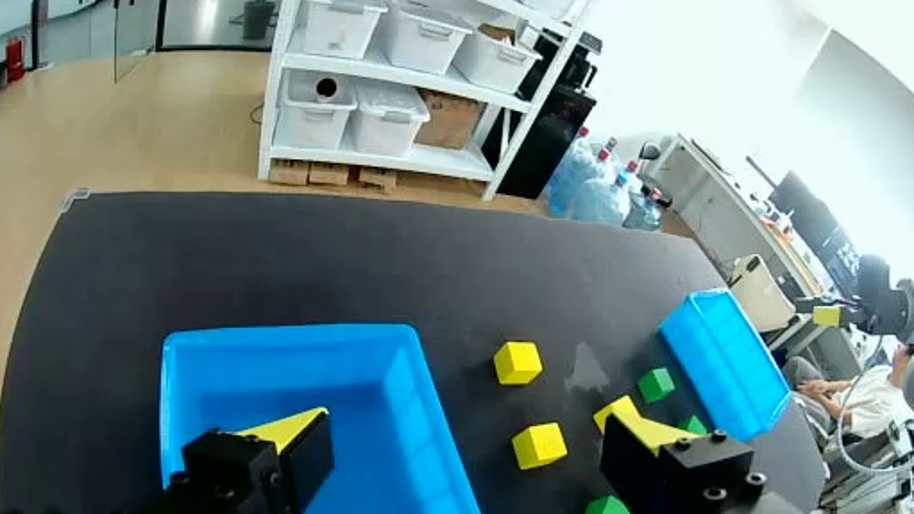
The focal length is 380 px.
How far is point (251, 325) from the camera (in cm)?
27.4
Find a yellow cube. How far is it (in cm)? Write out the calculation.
Location: (517, 359)
Edge pixels: (496, 363), (541, 363)
Apparent span = 541 - 496 = 45 px
True span: about 4.1 cm
Depth = focal length * true span / apparent span = 380 * 4.1 / 45 = 34.6 cm
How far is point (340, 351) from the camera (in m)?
0.238
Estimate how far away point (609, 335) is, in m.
0.447
